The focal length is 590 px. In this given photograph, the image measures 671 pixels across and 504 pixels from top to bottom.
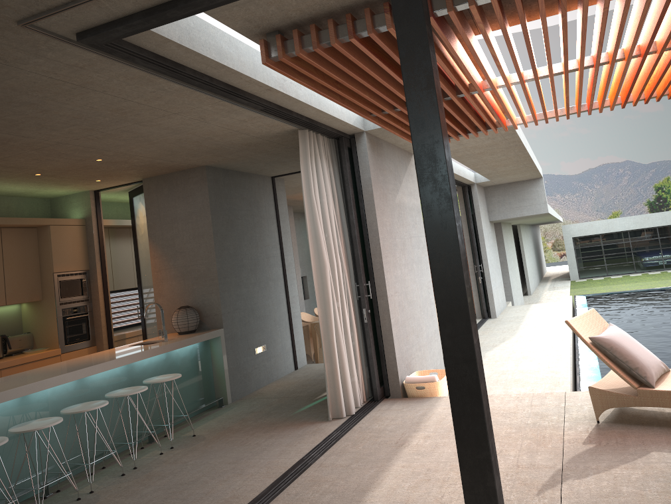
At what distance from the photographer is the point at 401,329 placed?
6865 mm

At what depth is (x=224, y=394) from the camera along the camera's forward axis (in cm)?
727

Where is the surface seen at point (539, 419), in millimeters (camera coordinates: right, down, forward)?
(1743, 1423, 5155)

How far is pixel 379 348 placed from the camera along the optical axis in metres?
6.61

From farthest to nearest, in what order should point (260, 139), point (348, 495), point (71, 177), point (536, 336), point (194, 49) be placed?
point (536, 336)
point (71, 177)
point (260, 139)
point (348, 495)
point (194, 49)

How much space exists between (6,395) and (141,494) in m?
1.27

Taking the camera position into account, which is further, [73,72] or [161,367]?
[161,367]

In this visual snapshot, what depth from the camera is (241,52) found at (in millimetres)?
4102

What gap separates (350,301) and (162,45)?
3695 millimetres

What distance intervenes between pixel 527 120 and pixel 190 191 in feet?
13.7

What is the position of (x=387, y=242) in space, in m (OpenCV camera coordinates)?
(0.60, -0.11, 6.79)

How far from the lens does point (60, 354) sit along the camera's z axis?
24.7ft

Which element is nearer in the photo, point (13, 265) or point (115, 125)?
point (115, 125)

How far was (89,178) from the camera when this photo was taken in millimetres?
7263

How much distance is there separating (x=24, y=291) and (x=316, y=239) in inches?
157

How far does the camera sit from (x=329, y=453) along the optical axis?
16.4ft

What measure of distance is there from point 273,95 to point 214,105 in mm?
508

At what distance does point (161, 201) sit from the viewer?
7638 millimetres

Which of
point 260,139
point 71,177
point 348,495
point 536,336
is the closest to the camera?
point 348,495

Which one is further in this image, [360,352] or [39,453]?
[360,352]

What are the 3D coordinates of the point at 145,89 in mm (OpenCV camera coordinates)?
(-1373, -1174, 4159)

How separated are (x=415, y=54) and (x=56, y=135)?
156 inches

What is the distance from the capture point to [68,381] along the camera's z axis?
16.8ft
